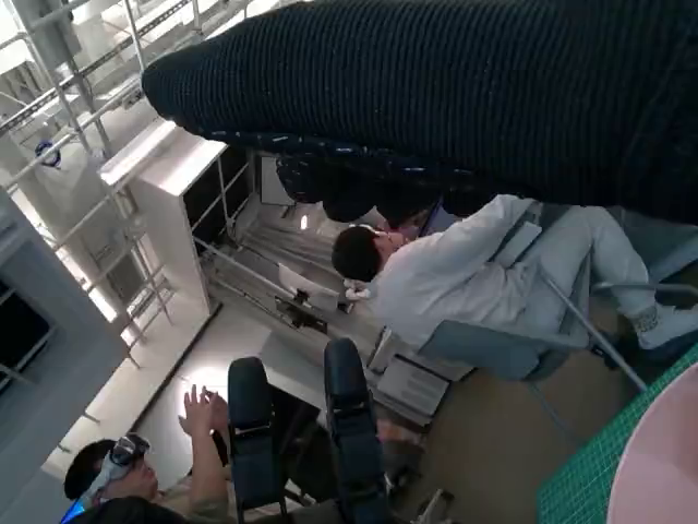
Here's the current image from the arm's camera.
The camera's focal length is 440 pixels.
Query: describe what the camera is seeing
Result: A tilted view of an indoor workspace with a person in a chair, another person with goggles pushed up on their head, metal framing, and dark gripper parts in the foreground.
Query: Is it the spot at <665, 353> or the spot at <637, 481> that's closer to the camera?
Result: The spot at <637, 481>
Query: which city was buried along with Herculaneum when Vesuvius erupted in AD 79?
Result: Pompeii
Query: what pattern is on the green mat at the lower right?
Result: Grid lines
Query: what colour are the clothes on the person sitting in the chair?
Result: The person in the chair is wearing white.
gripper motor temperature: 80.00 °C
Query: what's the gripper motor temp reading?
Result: 80.00 °C
